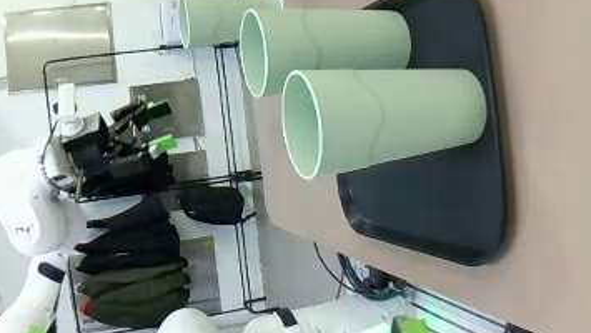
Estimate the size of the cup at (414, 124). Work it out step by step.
Real size ~ 17.2 cm
Edges: (283, 124), (485, 124)
Size in pixels = 485 - 283 = 202 px
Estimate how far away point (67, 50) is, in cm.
414.1
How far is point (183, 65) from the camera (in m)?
4.325
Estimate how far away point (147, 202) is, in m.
4.119
